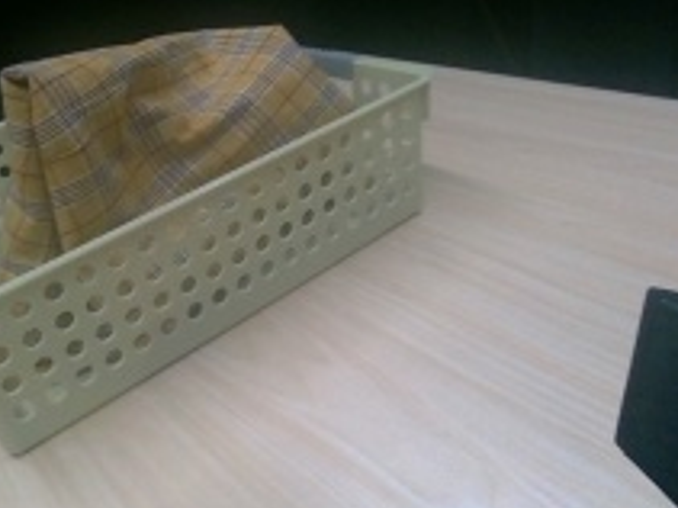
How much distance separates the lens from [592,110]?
53.2 cm

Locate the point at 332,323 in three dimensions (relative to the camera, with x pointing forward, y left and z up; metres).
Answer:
(0.352, 0.004, -0.034)

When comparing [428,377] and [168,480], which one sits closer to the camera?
[168,480]

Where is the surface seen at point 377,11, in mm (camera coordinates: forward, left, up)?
(1684, -84, 572)

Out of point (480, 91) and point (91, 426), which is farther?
point (480, 91)

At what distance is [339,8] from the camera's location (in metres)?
1.593

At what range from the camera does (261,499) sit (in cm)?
26.3

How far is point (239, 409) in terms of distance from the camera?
0.305 metres

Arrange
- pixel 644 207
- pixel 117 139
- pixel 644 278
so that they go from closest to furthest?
pixel 117 139
pixel 644 278
pixel 644 207

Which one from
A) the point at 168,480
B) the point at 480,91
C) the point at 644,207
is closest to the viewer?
the point at 168,480

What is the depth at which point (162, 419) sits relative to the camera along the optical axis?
0.303m

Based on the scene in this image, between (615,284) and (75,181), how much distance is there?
0.838 feet

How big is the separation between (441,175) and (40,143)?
0.275m

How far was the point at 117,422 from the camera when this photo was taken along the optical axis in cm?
30.3

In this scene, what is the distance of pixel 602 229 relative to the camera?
398 millimetres

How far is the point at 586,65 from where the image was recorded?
67.02 inches

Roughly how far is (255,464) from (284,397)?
0.129 ft

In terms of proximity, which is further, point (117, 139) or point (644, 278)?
point (644, 278)

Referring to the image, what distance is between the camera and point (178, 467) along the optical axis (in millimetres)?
279

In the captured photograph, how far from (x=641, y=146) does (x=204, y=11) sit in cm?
100.9

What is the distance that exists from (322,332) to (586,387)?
0.116 meters

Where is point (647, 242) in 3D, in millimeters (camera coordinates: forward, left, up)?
(384, -153, 6)

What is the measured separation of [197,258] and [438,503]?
0.145 metres
